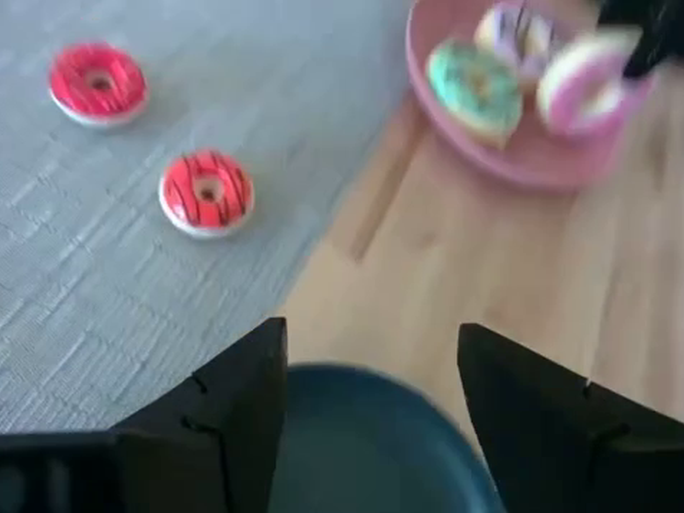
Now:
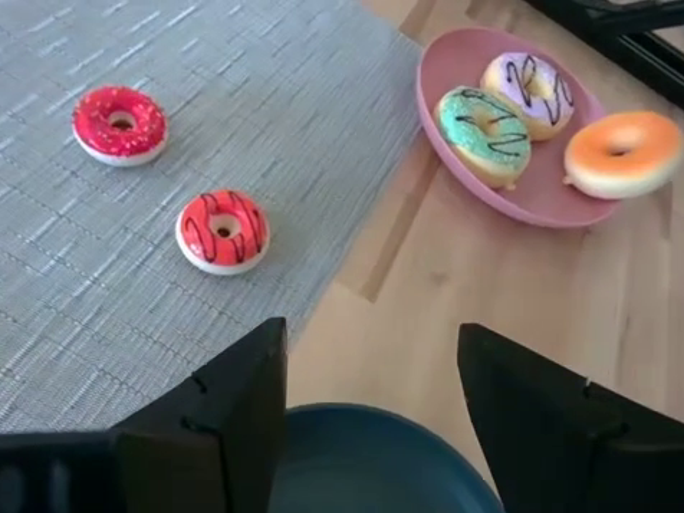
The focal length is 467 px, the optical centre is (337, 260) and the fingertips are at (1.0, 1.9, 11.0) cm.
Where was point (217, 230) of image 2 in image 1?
[200, 192]
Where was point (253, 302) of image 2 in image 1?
[239, 263]
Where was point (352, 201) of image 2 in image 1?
[339, 162]
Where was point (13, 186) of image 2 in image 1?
out of view
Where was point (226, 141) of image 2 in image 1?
[208, 101]
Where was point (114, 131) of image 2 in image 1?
[91, 91]
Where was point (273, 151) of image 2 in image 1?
[257, 111]
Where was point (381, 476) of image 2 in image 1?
[373, 434]
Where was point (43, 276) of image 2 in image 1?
[27, 241]
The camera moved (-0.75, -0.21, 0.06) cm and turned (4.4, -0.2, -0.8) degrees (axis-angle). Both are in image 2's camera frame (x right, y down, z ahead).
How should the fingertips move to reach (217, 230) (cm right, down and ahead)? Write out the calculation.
Same point in image 1: (200, 192)
Lens distortion: small
Without the rotation = (200, 192) rotated by (-4.4, 0.2, 0.8) degrees = (204, 226)
Parallax in x = 204 - 217 = -13 px
Pixels from centre = 204 - 337 = -133 px
Depth = (focal length · move right - pixels from centre · move ahead) / parallax = (467 · (-0.75) - (-133) · 0.06) / (-13) = (-350.25 - (-7.98)) / (-13) = -342.27 / (-13) = 26.3 cm
Right of the camera = (x - centre x) · depth / focal length = (217 - 337) · 26.3 / 467 = -6.8 cm
Down from the camera = (y - centre y) · depth / focal length = (230 - 260) · 26.3 / 467 = -1.7 cm
Offset = (right, down, depth) - fingertips = (-6.8, -1.7, 26.3) - (1.0, 1.9, 11.0) = (-7.8, -3.6, 15.3) cm
Between the fingers? no
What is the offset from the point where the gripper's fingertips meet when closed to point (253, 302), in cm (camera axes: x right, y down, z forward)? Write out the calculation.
Same point in image 1: (239, 263)
Lens distortion: small
Without the rotation = (239, 263) rotated by (-4.4, 0.2, 0.8) degrees = (240, 298)
Parallax in x = 240 - 253 = -13 px
Pixels from centre = 240 - 337 = -97 px
Depth = (focal length · move right - pixels from centre · move ahead) / parallax = (467 · (-0.75) - (-97) · 0.06) / (-13) = (-350.25 - (-5.82)) / (-13) = -344.43 / (-13) = 26.5 cm
Right of the camera = (x - centre x) · depth / focal length = (253 - 337) · 26.5 / 467 = -4.8 cm
Down from the camera = (y - centre y) · depth / focal length = (302 - 260) · 26.5 / 467 = 2.4 cm
Offset = (right, down, depth) - fingertips = (-4.8, 2.4, 26.5) - (1.0, 1.9, 11.0) = (-5.8, 0.5, 15.5) cm
Between the fingers? no
